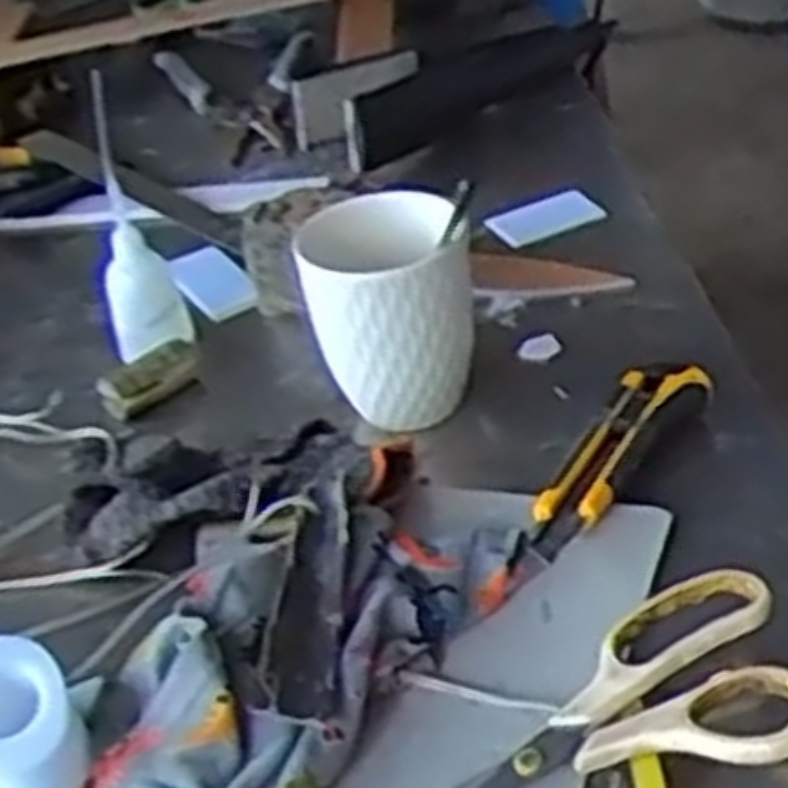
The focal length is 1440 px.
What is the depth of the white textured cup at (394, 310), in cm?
73.2
